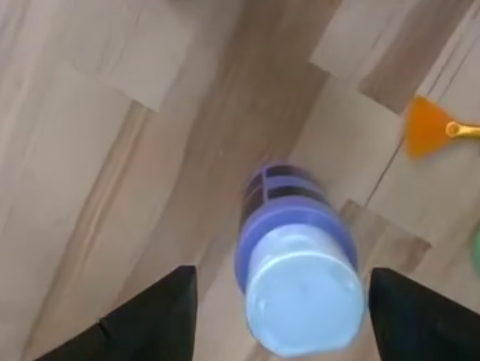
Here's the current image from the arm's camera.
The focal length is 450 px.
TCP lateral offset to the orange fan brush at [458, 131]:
right by 7.9 cm
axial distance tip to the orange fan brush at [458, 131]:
8.6 cm
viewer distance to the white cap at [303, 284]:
9.8 cm
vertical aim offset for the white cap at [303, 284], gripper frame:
up by 0.8 cm
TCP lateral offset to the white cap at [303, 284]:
right by 0.4 cm
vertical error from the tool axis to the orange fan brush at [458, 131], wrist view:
up by 2.6 cm
